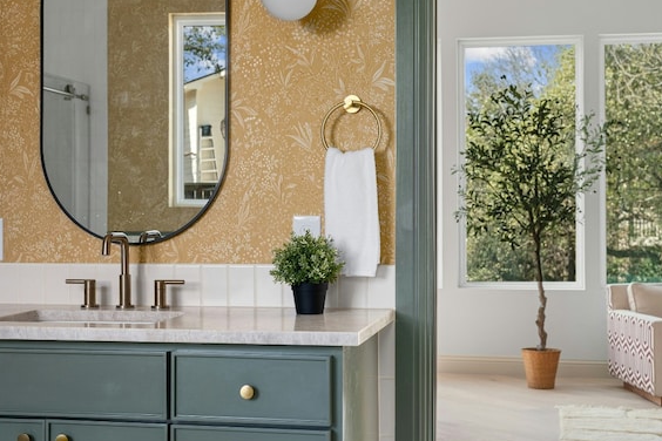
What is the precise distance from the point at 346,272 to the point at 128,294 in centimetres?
62

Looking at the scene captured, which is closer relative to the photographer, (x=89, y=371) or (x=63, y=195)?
(x=89, y=371)

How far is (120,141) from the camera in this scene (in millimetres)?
2684

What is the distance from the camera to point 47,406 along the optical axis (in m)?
2.13

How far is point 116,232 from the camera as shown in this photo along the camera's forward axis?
2.68 metres

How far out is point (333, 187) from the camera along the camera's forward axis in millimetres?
2555

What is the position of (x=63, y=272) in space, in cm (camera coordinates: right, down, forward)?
(-79, 15, 271)

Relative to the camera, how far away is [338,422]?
6.59 ft

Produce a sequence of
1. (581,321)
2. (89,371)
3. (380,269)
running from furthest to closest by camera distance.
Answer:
(581,321) → (380,269) → (89,371)

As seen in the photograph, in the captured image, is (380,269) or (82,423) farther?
(380,269)

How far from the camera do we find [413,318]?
2528mm

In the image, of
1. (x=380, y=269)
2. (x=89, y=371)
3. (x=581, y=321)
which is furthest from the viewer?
(x=581, y=321)

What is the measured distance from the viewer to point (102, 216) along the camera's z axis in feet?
8.83

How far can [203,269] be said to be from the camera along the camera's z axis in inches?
104

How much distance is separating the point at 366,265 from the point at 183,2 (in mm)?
931

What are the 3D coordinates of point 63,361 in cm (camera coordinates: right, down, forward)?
(-62, 33, 212)

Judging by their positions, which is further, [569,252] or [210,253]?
[569,252]

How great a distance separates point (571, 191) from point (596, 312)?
3.01 ft

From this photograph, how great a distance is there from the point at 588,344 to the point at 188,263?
4603mm

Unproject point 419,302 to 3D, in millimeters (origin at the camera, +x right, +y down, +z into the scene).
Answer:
(245, 226, 2532)

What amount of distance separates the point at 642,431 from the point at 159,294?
3236 mm

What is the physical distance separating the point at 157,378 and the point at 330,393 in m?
0.40

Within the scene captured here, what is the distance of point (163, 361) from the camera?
207 cm
